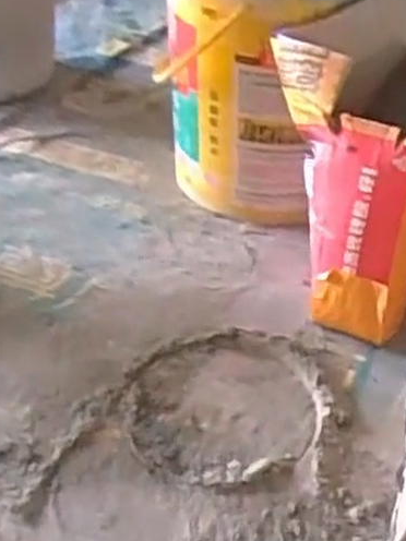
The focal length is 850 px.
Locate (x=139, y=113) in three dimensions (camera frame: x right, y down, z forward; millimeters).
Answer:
(-97, -235, 1368)

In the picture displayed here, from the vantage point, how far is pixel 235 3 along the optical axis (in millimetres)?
955

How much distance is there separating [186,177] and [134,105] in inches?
10.17

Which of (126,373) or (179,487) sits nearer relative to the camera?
(179,487)

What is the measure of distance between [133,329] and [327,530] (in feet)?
1.12

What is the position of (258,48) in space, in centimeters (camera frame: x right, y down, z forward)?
(6.3, -24.3, 99.6)

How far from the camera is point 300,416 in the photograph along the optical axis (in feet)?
2.93

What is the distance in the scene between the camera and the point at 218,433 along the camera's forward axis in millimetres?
902

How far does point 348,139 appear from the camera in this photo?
2.893 ft

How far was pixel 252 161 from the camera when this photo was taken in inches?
43.28

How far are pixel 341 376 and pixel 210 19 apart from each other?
0.42 metres

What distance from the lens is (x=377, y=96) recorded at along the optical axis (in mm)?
969

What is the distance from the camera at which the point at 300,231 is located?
45.24 inches

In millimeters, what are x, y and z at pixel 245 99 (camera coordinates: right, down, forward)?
(51, -198, 1046)

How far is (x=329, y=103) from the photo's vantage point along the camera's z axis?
2.923 ft

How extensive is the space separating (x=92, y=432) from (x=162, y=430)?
0.07m

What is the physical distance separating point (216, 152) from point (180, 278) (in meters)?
0.17

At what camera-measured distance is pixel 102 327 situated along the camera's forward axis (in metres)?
0.99

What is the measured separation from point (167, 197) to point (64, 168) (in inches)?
6.00
